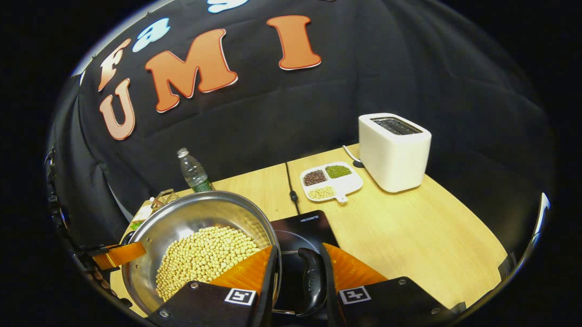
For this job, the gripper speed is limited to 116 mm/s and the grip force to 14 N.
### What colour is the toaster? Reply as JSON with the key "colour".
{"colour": "white"}

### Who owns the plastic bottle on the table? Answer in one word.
Unknown

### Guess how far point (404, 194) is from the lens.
35.4 cm

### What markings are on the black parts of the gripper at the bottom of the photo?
They carry square black-and-white markers.

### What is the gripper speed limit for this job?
The gripper speed is limited to 116 mm/s.

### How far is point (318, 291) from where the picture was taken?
8.3 cm

